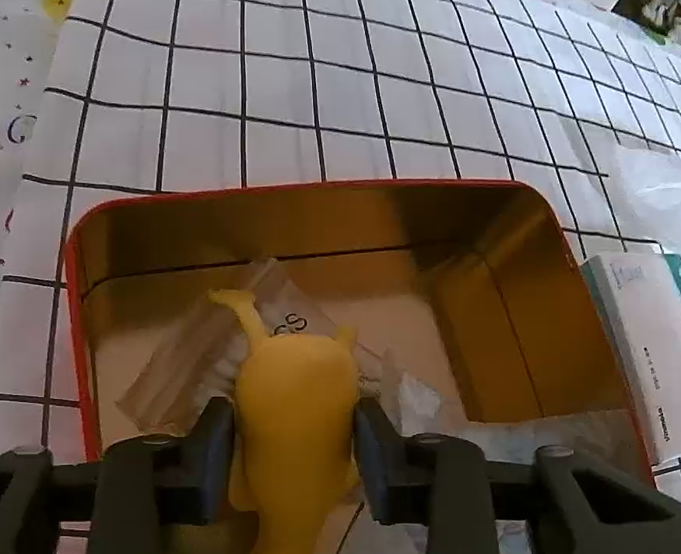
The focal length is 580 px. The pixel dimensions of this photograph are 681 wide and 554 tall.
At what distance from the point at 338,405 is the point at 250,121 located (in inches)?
7.06

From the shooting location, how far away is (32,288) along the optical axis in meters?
0.204

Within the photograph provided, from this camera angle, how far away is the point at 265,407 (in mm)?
137

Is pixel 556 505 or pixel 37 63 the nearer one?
pixel 556 505

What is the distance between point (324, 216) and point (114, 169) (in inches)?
3.94

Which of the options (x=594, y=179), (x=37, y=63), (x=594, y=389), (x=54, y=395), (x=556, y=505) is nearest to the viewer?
(x=556, y=505)

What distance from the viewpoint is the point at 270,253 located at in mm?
228

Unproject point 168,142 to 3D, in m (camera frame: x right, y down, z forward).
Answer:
(-0.079, -0.062, 0.256)

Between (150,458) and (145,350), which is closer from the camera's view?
(150,458)

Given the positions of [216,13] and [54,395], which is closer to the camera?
[54,395]

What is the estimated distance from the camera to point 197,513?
0.091 metres

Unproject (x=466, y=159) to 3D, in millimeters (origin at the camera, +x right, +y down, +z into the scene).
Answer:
(71, -65, 315)

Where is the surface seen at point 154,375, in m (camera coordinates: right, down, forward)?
(-0.066, 0.035, 0.198)

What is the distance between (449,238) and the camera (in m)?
0.258

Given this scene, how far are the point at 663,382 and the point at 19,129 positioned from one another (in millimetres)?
337

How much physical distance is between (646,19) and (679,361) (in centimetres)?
270.7

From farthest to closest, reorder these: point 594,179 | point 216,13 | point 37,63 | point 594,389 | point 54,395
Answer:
point 594,179 → point 216,13 → point 37,63 → point 594,389 → point 54,395

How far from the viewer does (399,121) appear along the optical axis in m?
0.311

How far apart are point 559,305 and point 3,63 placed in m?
0.287

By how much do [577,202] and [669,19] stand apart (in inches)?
107.04

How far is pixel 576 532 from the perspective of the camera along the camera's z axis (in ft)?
0.222

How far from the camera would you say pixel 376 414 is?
12.8 cm

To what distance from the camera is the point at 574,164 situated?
0.349 meters
